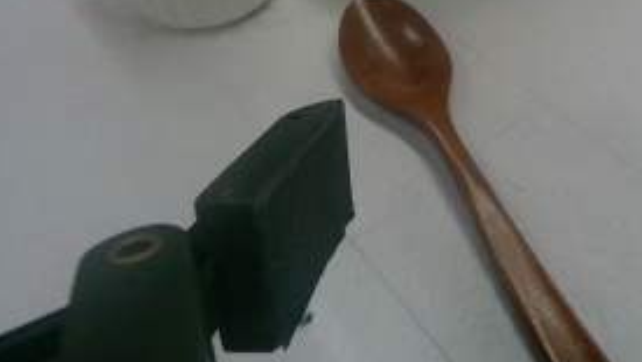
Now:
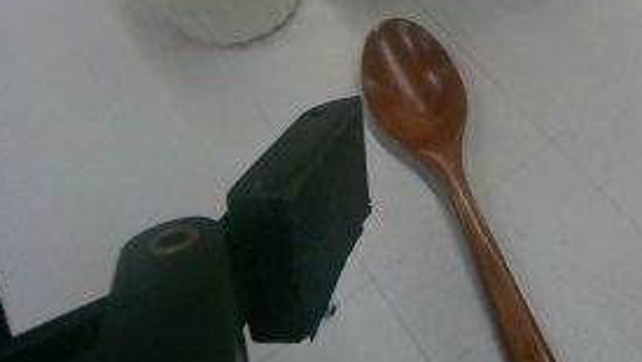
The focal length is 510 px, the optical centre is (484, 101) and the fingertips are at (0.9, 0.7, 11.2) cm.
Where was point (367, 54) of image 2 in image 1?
[345, 27]
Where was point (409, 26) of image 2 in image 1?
out of view
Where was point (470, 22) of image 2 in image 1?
[450, 7]
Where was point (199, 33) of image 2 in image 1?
[166, 16]
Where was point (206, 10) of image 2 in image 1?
out of view
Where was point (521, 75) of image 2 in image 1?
[506, 47]
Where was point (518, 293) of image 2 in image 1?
[527, 248]
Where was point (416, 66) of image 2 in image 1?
[396, 29]
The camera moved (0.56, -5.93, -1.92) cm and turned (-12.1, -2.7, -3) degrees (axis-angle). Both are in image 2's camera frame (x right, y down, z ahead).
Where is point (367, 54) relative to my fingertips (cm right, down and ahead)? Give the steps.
Same point in image 1: (345, 27)
Lens distortion: small
With the camera's turn undone = (345, 27) rotated by (12.1, 2.7, 3) degrees = (371, -94)
Disparity in y = -94 − 54 = -148 px
Pixels from centre = -94 − 101 = -195 px
Depth = (focal length × move down − pixels from centre × move ahead) ÷ disparity = (510 × (-5.93) − (-195) × (-1.92)) ÷ (-148) = (-3024.3 − 374.4) ÷ (-148) = -3398.7 ÷ (-148) = 23.0 cm
Right of the camera = (x − centre x) × depth ÷ focal length = (367 − 484) × 23.0 ÷ 510 = -5.3 cm
Down from the camera = (y − centre y) × depth ÷ focal length = (54 − 101) × 23.0 ÷ 510 = -2.1 cm
From the fingertips = (right, down, depth) − fingertips = (-5.3, -2.1, 23.0) − (0.9, 0.7, 11.2) = (-6.2, -2.8, 11.8) cm
Is that point where the fingertips would close? no
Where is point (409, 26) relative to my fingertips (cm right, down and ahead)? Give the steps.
Same point in image 1: out of view, so can't triangulate
Depth by eye ≈ 23.0 cm
Right of the camera = (x − centre x) × depth ÷ focal length = (409 − 484) × 23.0 ÷ 510 = -3.4 cm
Down from the camera = (y − centre y) × depth ÷ focal length = (26 − 101) × 23.0 ÷ 510 = -3.4 cm
From the fingertips = (right, down, depth) − fingertips = (-3.4, -3.4, 23.0) − (0.9, 0.7, 11.2) = (-4.3, -4.1, 11.8) cm
Is that point where the fingertips would close? no
